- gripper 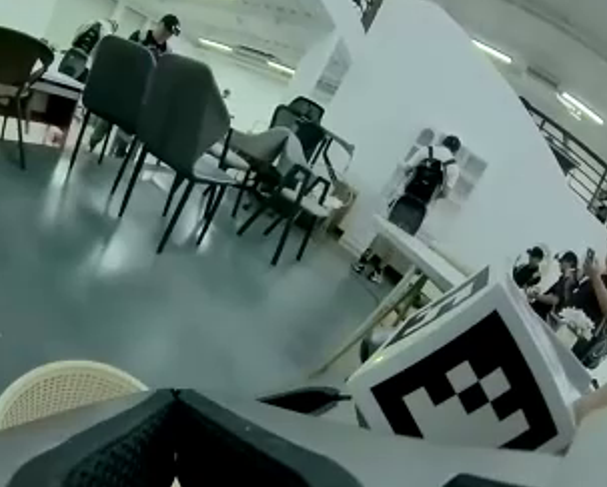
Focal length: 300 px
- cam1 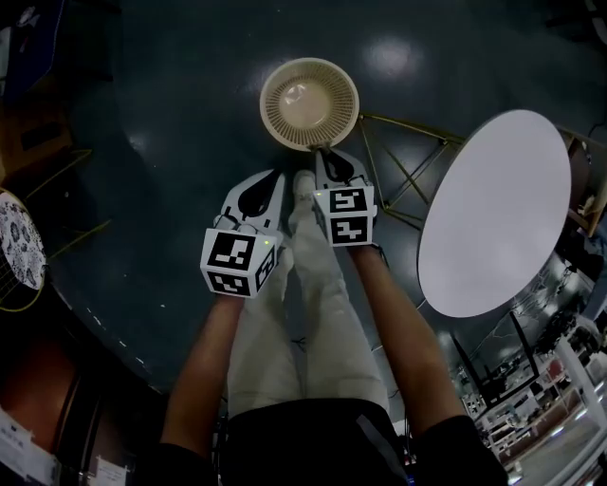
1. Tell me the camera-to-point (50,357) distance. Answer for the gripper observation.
~56.1cm
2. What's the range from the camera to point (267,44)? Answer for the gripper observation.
~561.2cm
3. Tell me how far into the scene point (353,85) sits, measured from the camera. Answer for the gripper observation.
~465.3cm
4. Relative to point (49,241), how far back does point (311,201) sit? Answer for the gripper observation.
~144.9cm
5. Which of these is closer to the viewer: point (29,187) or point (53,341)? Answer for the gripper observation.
Point (53,341)
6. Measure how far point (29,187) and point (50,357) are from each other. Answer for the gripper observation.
~101.2cm
